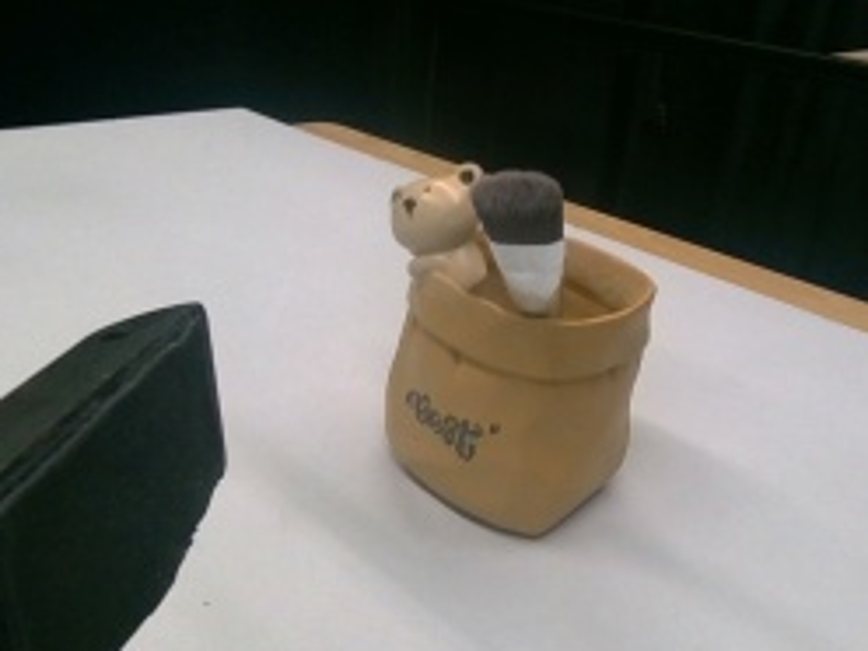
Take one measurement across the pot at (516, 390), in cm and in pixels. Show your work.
Real size ≈ 7.7 cm
Opposite edges: (395, 359), (629, 401)
Size in the image = √((629 − 395)² + (401 − 359)²) = 238 px
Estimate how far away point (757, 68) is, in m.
1.195
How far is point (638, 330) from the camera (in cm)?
22.9
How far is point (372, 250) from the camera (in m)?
0.447
